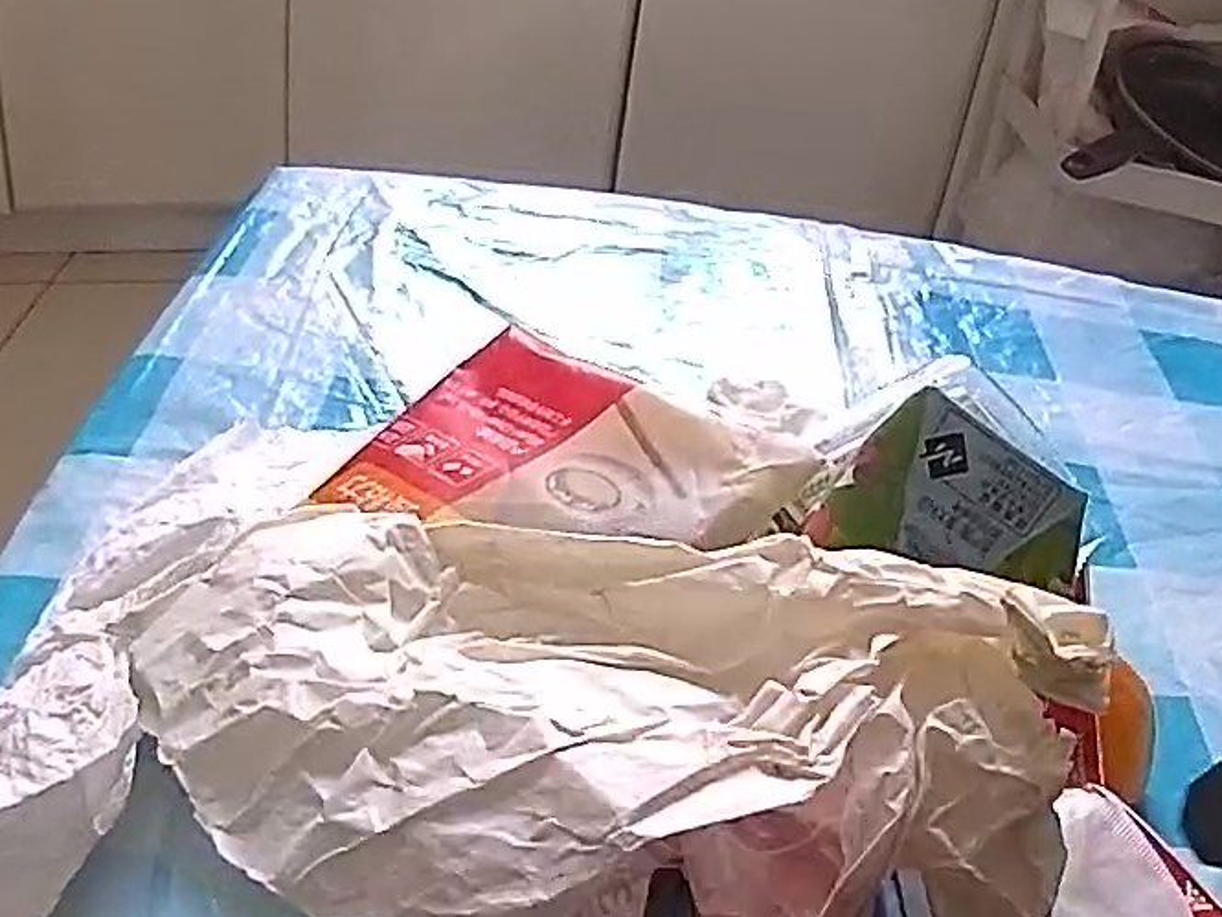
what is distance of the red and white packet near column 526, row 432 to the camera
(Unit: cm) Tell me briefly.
Around 25.2cm.
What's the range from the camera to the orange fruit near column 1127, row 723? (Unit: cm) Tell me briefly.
Estimated at 27.7cm.
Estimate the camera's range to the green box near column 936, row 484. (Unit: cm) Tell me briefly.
About 22.4cm.
